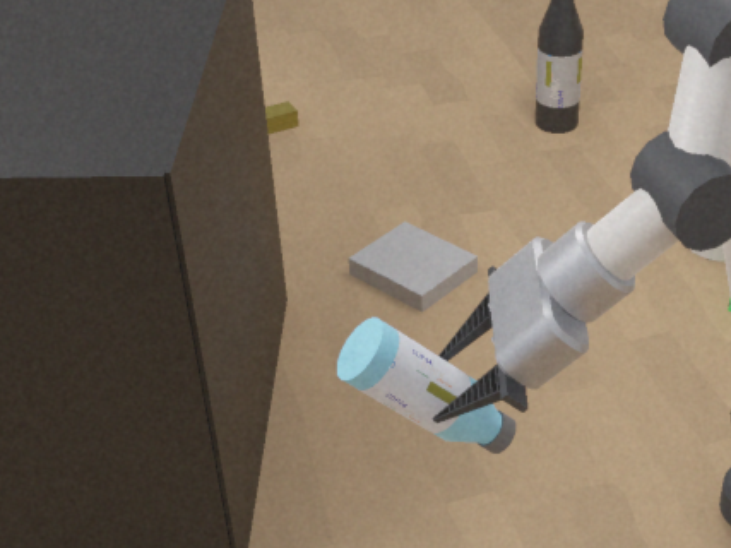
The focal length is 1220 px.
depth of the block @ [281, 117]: 1.68 metres
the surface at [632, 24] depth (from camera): 1.92 metres
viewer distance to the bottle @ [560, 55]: 1.58 metres
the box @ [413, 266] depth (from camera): 1.39 metres
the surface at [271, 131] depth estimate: 1.68 metres
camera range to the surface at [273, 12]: 2.00 metres
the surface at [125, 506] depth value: 1.01 metres
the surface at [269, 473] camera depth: 1.17 metres
